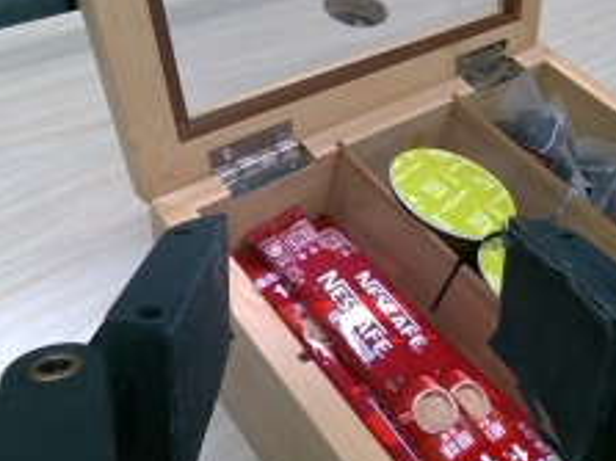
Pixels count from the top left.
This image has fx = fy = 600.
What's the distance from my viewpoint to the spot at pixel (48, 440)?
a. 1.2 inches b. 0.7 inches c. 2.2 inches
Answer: c
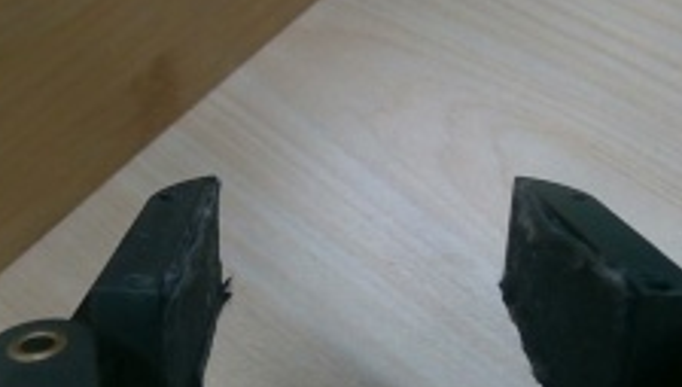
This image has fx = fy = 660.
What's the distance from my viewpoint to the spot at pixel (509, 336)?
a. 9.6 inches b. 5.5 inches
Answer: b
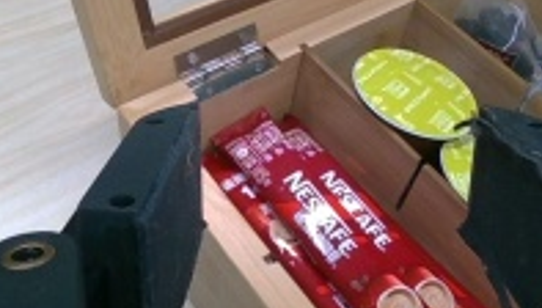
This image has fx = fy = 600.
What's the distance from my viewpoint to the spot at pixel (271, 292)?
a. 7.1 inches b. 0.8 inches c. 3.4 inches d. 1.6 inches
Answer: a
